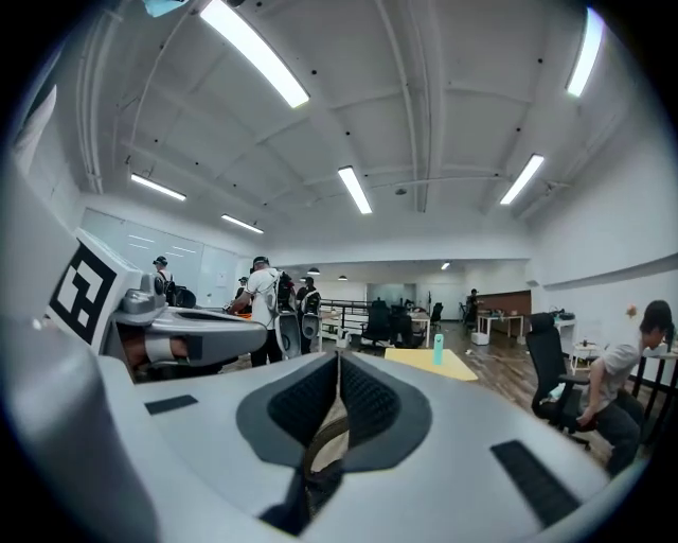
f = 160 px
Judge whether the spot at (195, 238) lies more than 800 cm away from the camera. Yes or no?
no
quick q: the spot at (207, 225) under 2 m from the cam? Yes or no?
no
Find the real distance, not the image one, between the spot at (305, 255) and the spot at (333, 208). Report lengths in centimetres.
168
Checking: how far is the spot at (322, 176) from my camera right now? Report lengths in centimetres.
323
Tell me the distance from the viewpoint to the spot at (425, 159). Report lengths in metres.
2.35
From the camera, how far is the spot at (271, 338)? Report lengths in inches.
64
